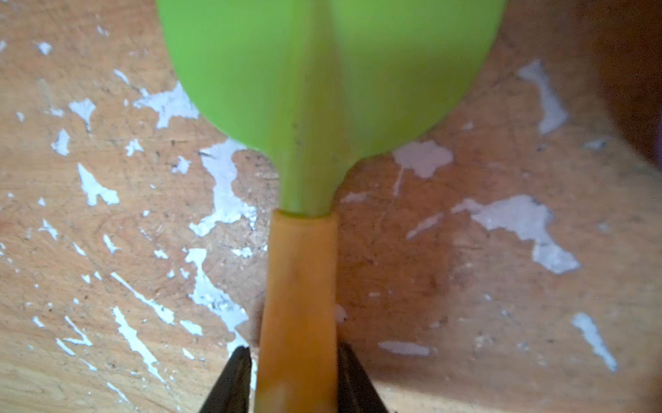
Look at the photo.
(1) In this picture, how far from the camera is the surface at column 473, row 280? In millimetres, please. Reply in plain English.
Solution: From the lens, the surface at column 473, row 280 is about 85 millimeters away.
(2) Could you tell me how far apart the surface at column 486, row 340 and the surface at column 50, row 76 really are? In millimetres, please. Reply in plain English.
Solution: The actual distance between the surface at column 486, row 340 and the surface at column 50, row 76 is close to 152 millimeters.
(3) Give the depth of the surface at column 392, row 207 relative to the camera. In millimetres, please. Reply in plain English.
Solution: The depth of the surface at column 392, row 207 is 80 millimeters.
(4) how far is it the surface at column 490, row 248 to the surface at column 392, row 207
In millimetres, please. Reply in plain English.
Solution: The direct distance between the surface at column 490, row 248 and the surface at column 392, row 207 works out to 27 millimeters.
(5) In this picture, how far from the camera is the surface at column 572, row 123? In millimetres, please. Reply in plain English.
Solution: Judging by eye, the surface at column 572, row 123 is 69 millimeters from the camera.
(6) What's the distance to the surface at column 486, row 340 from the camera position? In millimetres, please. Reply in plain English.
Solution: Seen from the camera, the surface at column 486, row 340 lies at a depth of 91 millimeters.
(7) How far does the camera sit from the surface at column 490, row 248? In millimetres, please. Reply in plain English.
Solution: Looking through the camera, the surface at column 490, row 248 is about 81 millimeters away.
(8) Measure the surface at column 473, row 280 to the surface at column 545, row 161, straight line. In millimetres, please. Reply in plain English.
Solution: The distance separating the surface at column 473, row 280 and the surface at column 545, row 161 is roughly 32 millimeters.
